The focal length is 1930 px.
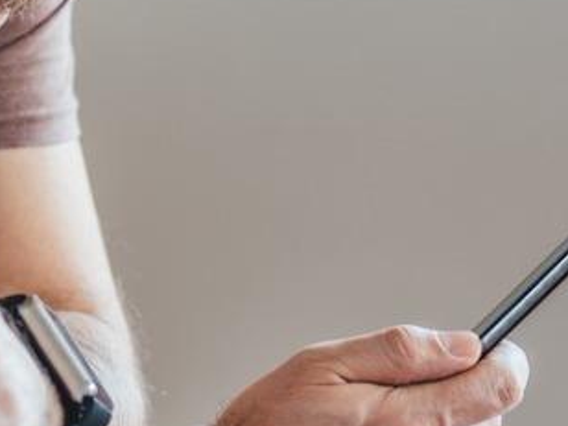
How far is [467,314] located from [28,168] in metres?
0.51

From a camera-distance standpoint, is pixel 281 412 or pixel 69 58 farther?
pixel 69 58

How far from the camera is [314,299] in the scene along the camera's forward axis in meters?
1.87

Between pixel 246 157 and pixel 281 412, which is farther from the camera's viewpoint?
pixel 246 157

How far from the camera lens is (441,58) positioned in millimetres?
1824

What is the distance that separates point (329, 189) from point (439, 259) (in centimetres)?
13

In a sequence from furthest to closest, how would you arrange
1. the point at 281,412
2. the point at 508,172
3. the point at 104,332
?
1. the point at 508,172
2. the point at 104,332
3. the point at 281,412

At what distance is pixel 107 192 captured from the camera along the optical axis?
1893mm

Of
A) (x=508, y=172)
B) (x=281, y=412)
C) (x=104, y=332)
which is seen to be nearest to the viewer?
(x=281, y=412)

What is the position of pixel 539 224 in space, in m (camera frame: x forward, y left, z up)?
(1.82, -0.24, -0.01)

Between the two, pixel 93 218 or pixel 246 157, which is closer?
pixel 93 218

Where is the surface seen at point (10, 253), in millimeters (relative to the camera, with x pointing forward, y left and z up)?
(1451, 205, -30)

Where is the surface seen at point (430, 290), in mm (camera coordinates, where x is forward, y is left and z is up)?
(1841, -140, -74)

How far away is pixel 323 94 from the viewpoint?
1.85m

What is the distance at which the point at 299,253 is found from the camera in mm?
1867

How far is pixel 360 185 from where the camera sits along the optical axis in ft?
6.06

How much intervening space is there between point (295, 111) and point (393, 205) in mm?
130

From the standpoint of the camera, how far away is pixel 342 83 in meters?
1.84

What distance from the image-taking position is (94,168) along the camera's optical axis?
1.89 m

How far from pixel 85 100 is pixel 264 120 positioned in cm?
18

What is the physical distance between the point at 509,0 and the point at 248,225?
1.08 feet

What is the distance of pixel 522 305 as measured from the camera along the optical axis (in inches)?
39.9

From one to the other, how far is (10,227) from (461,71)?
528 millimetres
